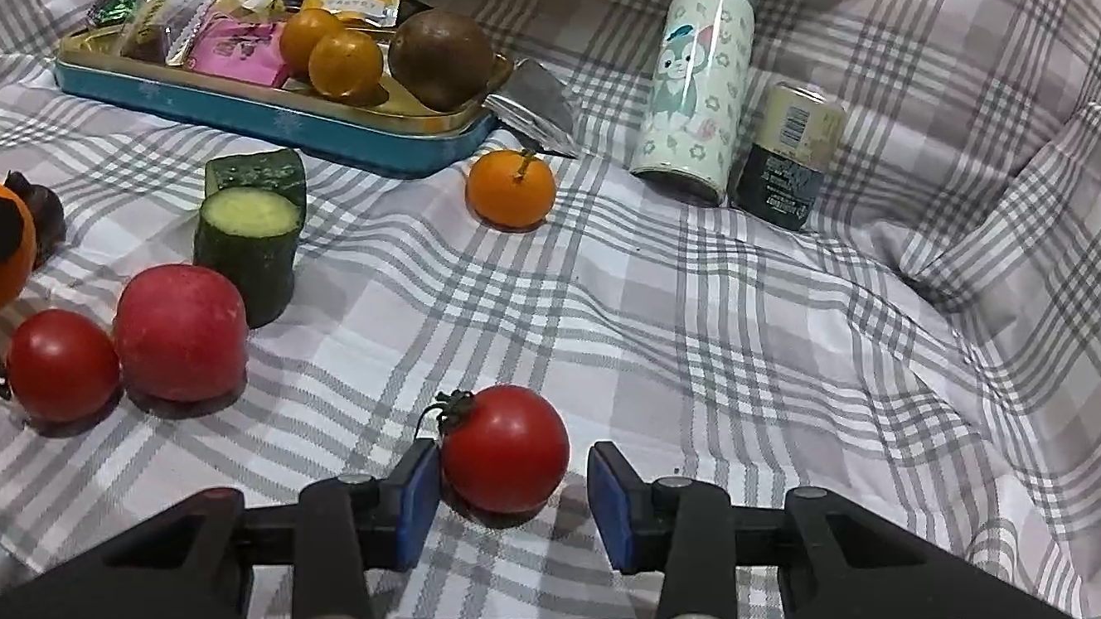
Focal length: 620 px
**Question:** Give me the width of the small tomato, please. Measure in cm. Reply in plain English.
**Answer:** The real width of the small tomato is roughly 2.8 centimeters.

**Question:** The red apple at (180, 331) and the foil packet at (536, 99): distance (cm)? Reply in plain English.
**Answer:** The distance from the red apple to the foil packet is 29.4 centimeters.

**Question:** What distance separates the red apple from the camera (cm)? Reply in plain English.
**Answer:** From the lens, the red apple is about 15.1 centimeters away.

